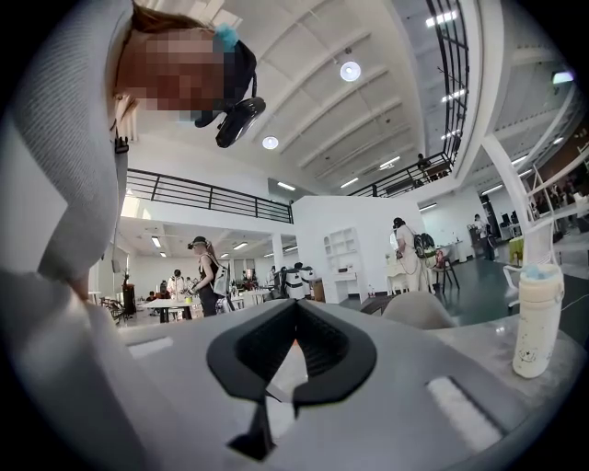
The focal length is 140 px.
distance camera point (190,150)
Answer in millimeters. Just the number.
3399
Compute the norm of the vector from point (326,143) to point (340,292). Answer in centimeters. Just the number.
602.2
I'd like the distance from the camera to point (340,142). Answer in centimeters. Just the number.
554.9
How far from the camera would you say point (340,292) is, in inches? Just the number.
131.7
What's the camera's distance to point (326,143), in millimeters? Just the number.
5612
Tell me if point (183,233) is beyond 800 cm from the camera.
No.
